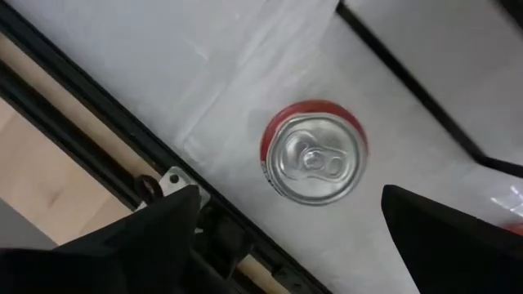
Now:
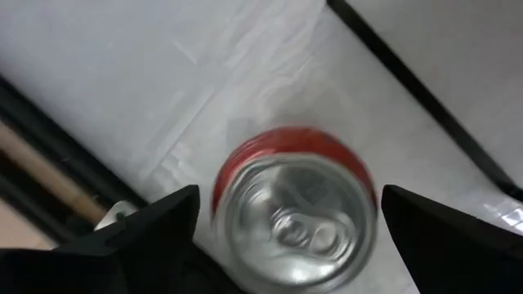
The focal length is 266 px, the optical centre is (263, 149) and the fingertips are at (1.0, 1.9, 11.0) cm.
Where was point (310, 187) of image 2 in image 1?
[325, 133]
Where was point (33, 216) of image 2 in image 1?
[106, 177]
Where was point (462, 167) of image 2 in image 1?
[442, 140]
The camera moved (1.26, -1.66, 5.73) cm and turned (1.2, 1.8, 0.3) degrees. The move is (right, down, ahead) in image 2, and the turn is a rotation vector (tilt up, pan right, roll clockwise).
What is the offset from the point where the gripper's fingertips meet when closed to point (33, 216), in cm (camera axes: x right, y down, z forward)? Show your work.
In image 1: (106, 177)
Lens distortion: small
Corrected for the turn = (106, 177) rotated by (-1.2, -1.8, -0.3) degrees = (94, 184)
Disparity in x = 94 − 33 = 61 px
Pixels from centre = 94 − 263 = -169 px
Depth = (focal length × move right − pixels from centre × move ahead) / disparity = (266 × 1.26 − (-169) × 5.73) / 61 = (335.16 − (-968.37)) / 61 = 1303.53 / 61 = 21.4 cm
Right of the camera ≈ -18.8 cm
Down from the camera ≈ 5.4 cm
Offset = (right, down, depth) − fingertips = (-18.8, 5.4, 21.4) − (1.0, 1.9, 11.0) = (-19.8, 3.5, 10.4) cm
If I closed now, would that point be between the fingertips? no
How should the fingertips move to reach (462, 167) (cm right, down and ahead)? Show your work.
In image 1: (442, 140)
Lens distortion: small
Corrected for the turn = (442, 140) rotated by (-1.2, -1.8, -0.3) degrees = (430, 145)
Disparity in x = 430 − 462 = -32 px
Pixels from centre = 430 − 263 = 167 px
Depth = (focal length × move right − pixels from centre × move ahead) / disparity = (266 × 1.26 − 167 × 5.73) / (-32) = (335.16 − 956.91) / (-32) = -621.75 / (-32) = 19.4 cm
Right of the camera ≈ 14.7 cm
Down from the camera ≈ 1.3 cm
Offset = (right, down, depth) − fingertips = (14.7, 1.3, 19.4) − (1.0, 1.9, 11.0) = (13.7, -0.6, 8.4) cm
If I closed now, would that point be between the fingertips? no
